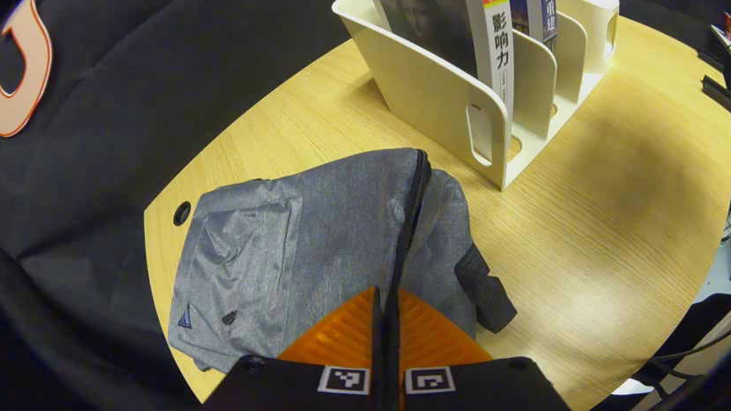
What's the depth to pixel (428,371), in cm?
7.2 centimetres
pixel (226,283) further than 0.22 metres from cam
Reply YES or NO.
YES
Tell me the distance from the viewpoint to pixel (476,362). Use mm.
79 millimetres
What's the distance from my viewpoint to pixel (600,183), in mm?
222 millimetres
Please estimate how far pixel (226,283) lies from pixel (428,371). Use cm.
28.6 centimetres
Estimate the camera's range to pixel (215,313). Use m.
0.270 metres
